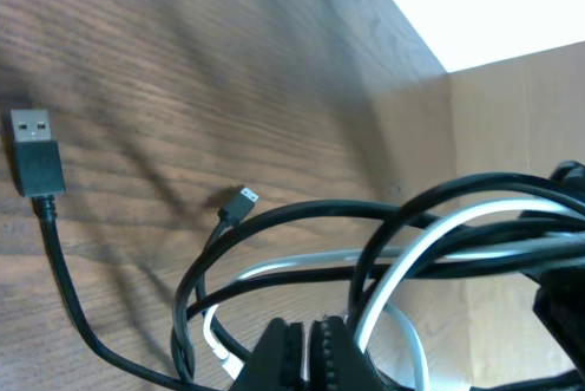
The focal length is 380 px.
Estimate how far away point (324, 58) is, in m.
0.392
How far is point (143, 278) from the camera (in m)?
0.195
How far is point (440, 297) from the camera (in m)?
0.743
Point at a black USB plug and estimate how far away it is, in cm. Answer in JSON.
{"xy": [37, 148], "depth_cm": 14.9}
